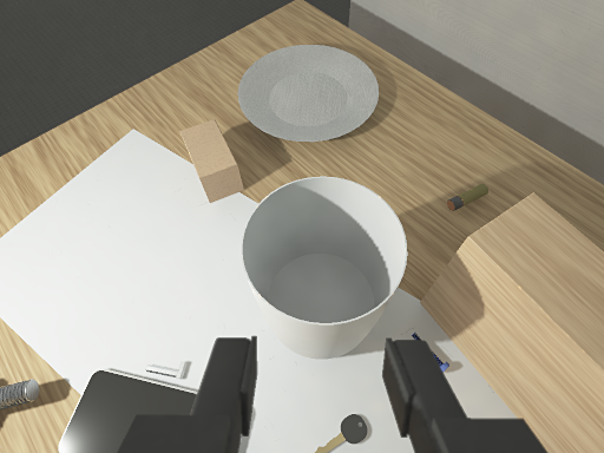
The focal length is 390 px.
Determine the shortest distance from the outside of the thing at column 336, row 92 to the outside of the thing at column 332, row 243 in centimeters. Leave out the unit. 15.0
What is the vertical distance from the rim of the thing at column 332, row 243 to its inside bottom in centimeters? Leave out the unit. 13.1
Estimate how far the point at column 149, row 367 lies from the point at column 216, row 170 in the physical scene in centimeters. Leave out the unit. 21.4
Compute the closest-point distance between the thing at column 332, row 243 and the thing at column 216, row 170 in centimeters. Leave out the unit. 11.4
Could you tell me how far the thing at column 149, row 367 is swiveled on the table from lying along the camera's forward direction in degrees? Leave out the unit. 77
